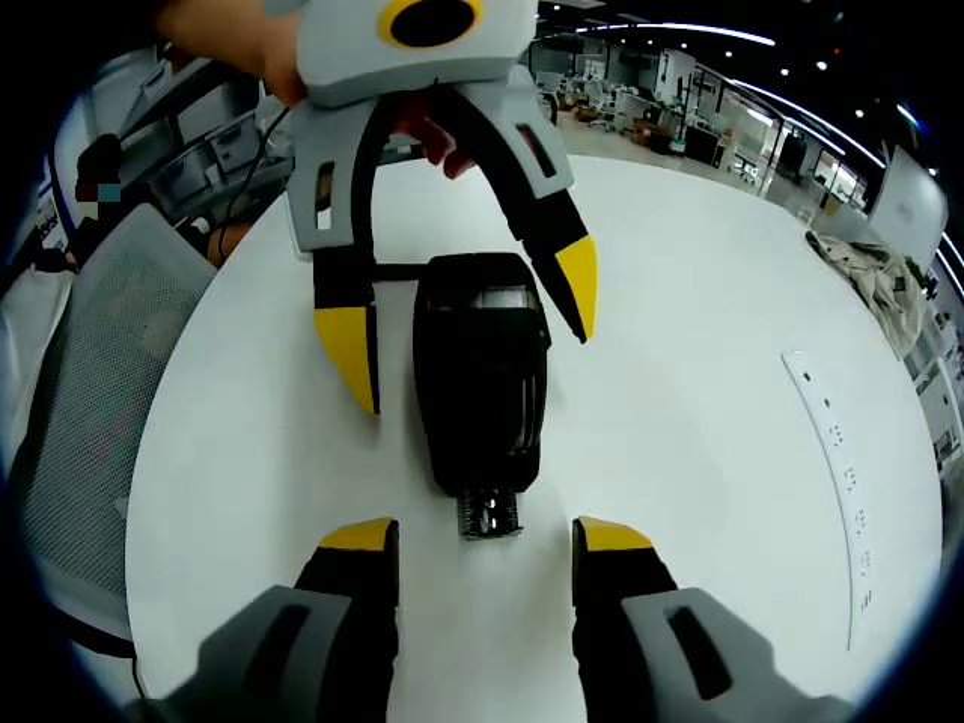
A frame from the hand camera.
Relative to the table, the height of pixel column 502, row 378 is 73mm.
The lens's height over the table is 151mm.
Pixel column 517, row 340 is 79mm above the table.
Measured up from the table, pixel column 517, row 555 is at 0mm.
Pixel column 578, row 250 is 80mm above the table.
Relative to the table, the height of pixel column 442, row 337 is 79mm.
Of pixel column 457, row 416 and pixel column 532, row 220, pixel column 532, row 220 is higher.
